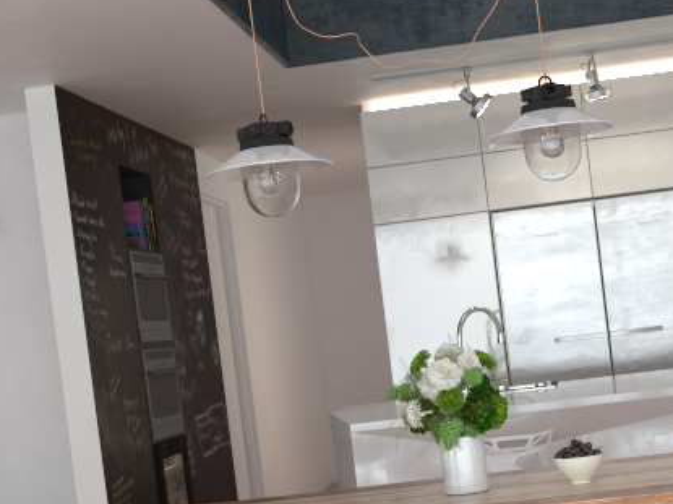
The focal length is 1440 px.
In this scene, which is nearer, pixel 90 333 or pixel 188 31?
pixel 188 31

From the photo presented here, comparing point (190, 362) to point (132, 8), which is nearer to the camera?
point (132, 8)

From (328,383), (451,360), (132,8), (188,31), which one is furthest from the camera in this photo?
(328,383)

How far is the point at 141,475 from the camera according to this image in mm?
7029

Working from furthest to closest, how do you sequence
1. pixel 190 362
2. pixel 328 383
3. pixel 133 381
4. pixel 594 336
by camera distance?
1. pixel 328 383
2. pixel 190 362
3. pixel 594 336
4. pixel 133 381

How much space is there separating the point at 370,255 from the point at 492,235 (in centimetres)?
470

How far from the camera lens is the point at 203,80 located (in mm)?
6872

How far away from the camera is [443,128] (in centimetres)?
785

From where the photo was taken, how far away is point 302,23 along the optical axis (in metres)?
6.75

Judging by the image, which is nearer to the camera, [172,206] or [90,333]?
[90,333]

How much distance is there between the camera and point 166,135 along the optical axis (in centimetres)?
840

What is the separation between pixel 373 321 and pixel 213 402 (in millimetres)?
4033

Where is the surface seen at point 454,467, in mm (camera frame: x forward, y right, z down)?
(4107, 341, 622)

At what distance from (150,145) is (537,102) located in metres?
4.23

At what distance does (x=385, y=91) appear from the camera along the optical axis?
7734mm

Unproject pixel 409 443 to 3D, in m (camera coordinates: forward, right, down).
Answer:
(5.93, 0.30, 0.79)

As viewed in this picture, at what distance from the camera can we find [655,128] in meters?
7.68

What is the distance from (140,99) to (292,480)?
4.32 m

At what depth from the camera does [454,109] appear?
7850 mm

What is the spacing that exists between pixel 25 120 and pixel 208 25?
177 centimetres

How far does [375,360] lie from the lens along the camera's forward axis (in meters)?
12.5

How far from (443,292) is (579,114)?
3804 millimetres

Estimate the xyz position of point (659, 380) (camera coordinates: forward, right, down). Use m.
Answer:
(6.05, 1.38, 0.54)
